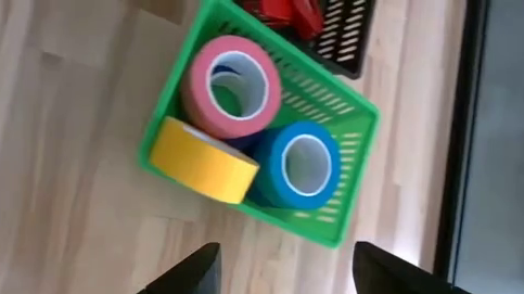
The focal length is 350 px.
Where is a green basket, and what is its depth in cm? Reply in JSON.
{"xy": [319, 99], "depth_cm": 26.4}
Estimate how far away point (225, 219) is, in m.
0.27
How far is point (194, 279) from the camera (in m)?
0.08
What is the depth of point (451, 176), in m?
0.39
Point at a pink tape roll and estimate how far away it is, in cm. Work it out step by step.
Pixel: (232, 53)
Opposite edges: (191, 64), (276, 114)
Span in the image = sqrt((276 - 191)^2 + (114 - 64)^2) = 99 px
Actual span: about 6.1 cm
Depth = focal length * actual span / span in the image = 350 * 6.1 / 99 = 21.6 cm
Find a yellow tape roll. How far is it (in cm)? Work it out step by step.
Pixel: (191, 156)
Opposite edges: (156, 140), (248, 186)
Span in the image = sqrt((248 - 156)^2 + (186 - 140)^2) = 103 px
Actual span: about 5.5 cm
Depth = focal length * actual span / span in the image = 350 * 5.5 / 103 = 18.7 cm
